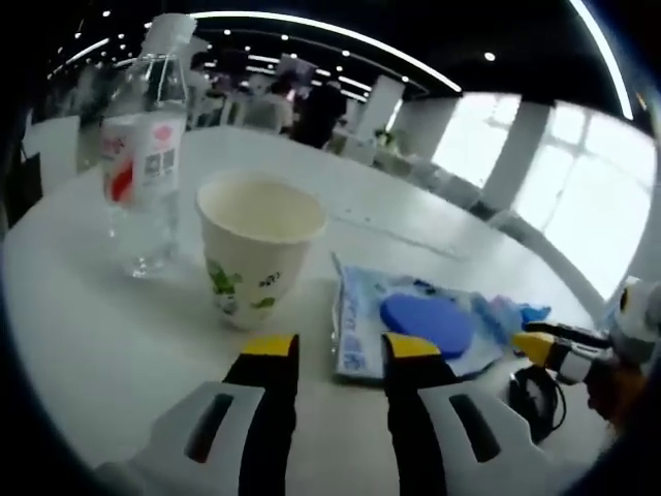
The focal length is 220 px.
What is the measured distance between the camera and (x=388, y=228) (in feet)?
1.192

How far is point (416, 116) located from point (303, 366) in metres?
6.075

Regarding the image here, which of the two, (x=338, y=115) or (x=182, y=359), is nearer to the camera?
(x=182, y=359)

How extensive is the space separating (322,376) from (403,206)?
1.569 ft

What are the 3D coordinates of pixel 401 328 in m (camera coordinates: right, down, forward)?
(0.050, 0.069, 0.162)

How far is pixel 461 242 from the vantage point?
480 millimetres

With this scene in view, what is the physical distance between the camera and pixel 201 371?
0.293 feet

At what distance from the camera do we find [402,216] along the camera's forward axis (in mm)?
454

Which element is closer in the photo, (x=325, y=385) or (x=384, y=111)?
(x=325, y=385)

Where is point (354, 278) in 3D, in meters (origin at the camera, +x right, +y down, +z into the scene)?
(0.014, 0.033, 0.196)

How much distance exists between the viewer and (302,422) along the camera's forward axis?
0.290 feet

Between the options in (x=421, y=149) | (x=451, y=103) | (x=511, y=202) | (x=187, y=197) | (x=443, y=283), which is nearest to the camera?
(x=187, y=197)

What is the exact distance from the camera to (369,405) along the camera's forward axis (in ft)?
0.357

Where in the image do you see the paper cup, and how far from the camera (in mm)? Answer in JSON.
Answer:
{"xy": [258, 248], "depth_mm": 86}

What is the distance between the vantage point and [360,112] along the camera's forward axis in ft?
16.233

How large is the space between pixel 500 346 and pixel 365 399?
0.172 metres

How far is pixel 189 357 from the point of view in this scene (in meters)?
0.092

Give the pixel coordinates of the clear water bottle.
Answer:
(145, 155)

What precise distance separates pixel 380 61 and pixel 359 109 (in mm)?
1519
